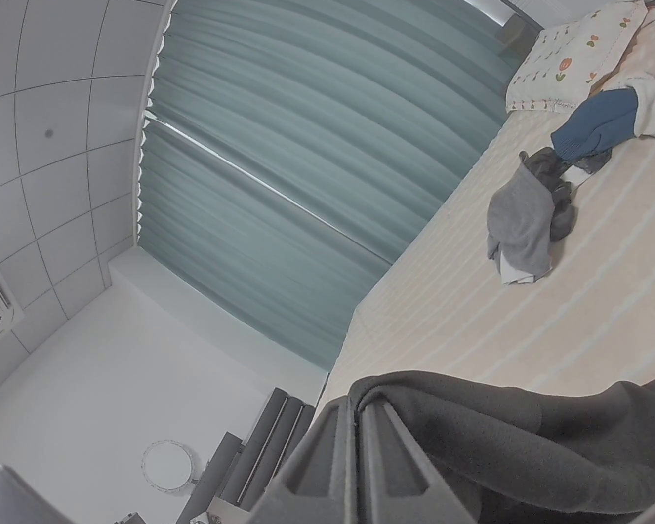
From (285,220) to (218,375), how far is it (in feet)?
6.20

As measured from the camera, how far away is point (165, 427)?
2018 millimetres

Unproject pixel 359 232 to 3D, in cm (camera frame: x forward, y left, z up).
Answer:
(185.1, -23.2, 21.6)

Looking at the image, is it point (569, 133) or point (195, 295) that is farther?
point (195, 295)

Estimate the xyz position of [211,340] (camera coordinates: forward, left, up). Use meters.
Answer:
(2.553, 1.249, -0.826)

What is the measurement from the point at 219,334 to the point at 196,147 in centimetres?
187.0

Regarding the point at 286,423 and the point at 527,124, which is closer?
the point at 527,124

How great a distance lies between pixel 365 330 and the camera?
1256mm

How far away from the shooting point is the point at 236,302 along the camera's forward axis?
2.72 metres

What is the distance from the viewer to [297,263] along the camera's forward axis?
2.18 meters

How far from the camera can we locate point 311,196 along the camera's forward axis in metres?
1.83

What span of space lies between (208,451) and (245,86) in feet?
10.35

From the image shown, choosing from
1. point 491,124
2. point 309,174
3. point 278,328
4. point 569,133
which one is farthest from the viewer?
point 278,328

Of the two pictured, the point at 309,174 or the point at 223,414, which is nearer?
the point at 309,174

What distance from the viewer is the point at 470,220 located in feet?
2.71

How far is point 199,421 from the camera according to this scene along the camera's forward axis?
220.5 cm

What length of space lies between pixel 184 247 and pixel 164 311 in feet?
2.41

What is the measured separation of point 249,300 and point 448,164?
2.21 metres

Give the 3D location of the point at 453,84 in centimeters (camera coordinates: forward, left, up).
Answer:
(118.4, -70.2, 103.0)

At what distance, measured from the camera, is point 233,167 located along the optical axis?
1.91 metres

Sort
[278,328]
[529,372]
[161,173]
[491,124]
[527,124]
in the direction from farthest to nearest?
[278,328] → [161,173] → [491,124] → [527,124] → [529,372]

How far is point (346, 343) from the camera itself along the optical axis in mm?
1457

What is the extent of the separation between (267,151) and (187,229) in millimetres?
1276
